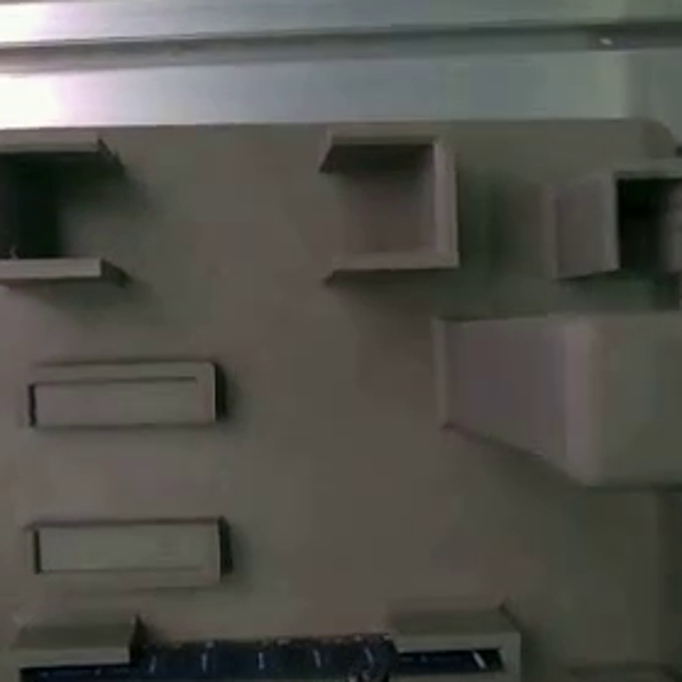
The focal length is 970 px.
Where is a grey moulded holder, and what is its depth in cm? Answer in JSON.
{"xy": [33, 182], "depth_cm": 28.4}
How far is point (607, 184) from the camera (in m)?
0.255
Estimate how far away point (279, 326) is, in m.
0.291
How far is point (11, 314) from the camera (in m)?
0.289
